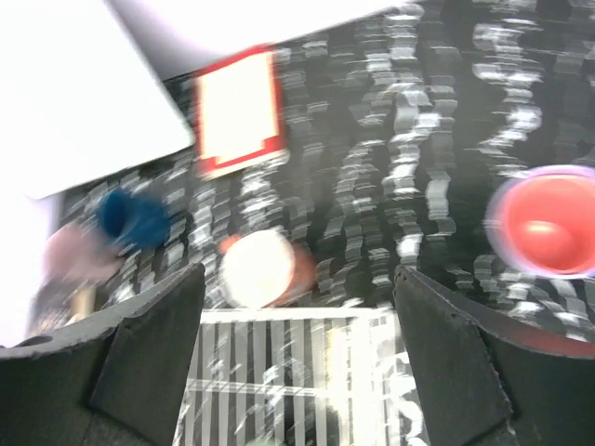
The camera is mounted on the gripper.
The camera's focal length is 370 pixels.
[request] If crop_x is updated from the mauve cup at pixel (265, 271)'s center x to the dark blue cup at pixel (133, 220)'s center x, does the crop move toward the left or right?
[reply] left
[request] From the viewpoint of someone facing the lens, which side is the dark blue cup at pixel (133, 220) on when compared to the mauve cup at pixel (265, 271), left or right?
[reply] right
